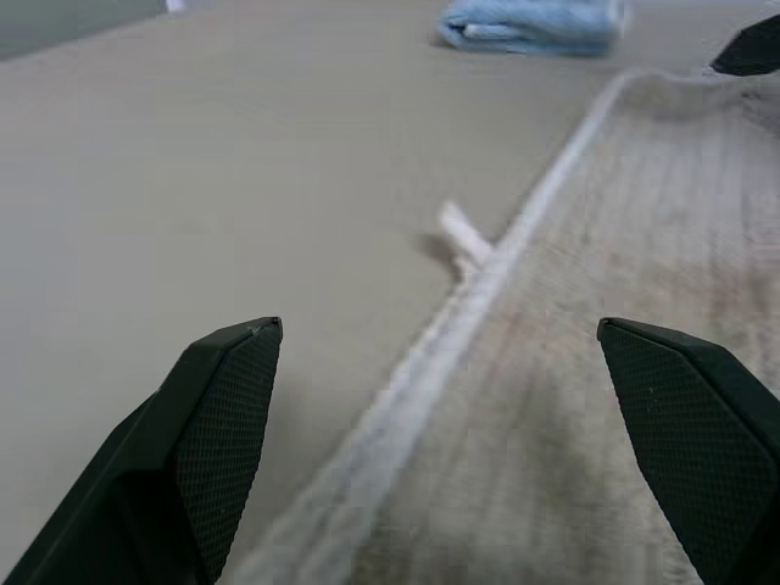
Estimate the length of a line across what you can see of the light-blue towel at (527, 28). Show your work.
Physical size ≈ 16.4 cm
Opposite edges: (439, 28), (620, 28)
Apparent size = 620 − 439 = 181 px
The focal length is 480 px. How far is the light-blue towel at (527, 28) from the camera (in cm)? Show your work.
Distance from the camera = focal length × physical size ÷ apparent size = 480 × 16.4 ÷ 181 = 43.5 cm
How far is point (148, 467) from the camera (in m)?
0.057
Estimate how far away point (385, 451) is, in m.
0.136
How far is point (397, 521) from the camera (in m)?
0.121
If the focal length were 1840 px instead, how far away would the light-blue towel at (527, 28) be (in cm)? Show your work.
Distance from the camera = focal length × physical size ÷ apparent size = 1840 × 16.4 ÷ 181 = 166.7 cm
